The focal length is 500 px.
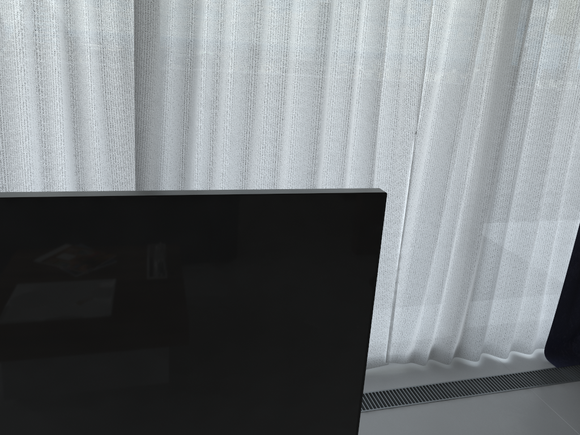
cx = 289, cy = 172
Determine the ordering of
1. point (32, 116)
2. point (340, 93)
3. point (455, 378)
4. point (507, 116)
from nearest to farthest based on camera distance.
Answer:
point (32, 116)
point (340, 93)
point (507, 116)
point (455, 378)

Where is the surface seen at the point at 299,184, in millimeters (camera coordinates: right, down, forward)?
(37, 46, 1992)

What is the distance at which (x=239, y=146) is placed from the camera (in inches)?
73.3

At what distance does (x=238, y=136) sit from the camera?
186 cm

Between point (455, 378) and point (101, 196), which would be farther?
point (455, 378)

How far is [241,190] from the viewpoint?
1.76 feet

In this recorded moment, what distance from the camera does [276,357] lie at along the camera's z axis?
1.94 ft

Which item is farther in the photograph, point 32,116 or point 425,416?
point 425,416

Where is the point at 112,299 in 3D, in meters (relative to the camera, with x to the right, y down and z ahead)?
(-0.18, 0.13, 0.52)

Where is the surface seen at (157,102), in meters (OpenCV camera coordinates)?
(-0.47, -0.25, 1.78)

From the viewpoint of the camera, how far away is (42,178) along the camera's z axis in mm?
1741

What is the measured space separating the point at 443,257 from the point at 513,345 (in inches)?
28.7

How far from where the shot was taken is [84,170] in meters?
1.75

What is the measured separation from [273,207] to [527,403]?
2.19 m

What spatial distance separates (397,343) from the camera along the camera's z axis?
2326 mm

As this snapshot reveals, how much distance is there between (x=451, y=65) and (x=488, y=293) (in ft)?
3.59

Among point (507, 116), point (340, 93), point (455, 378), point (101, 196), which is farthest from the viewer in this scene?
point (455, 378)

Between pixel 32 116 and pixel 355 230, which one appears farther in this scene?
pixel 32 116

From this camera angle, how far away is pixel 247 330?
22.5 inches

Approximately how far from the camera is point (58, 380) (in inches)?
20.7

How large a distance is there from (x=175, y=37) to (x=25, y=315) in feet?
4.59

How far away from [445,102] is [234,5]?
945mm

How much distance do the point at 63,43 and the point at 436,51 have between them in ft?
4.50
